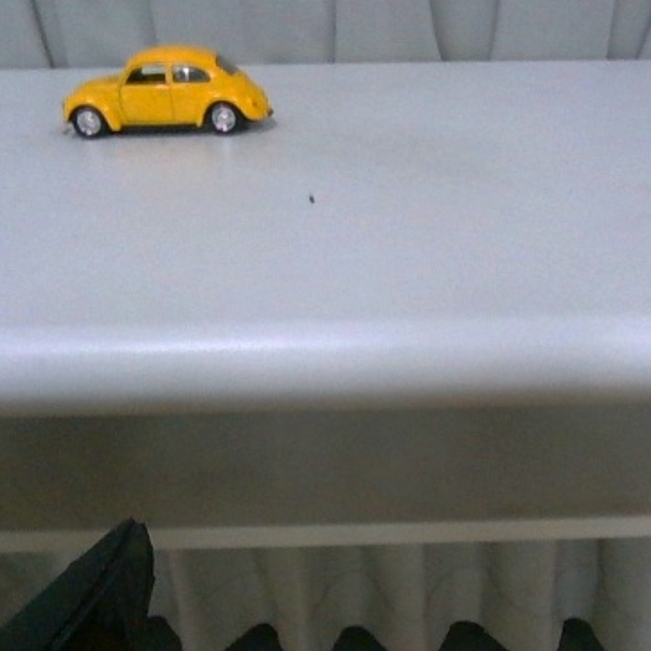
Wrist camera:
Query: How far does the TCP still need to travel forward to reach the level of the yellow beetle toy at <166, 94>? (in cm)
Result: 34.4 centimeters.
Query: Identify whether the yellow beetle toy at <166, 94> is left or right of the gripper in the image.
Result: Left.
